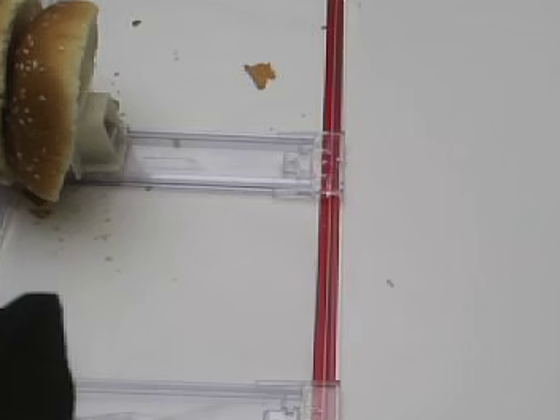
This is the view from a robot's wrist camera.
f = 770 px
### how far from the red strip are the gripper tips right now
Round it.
Around 28 cm.

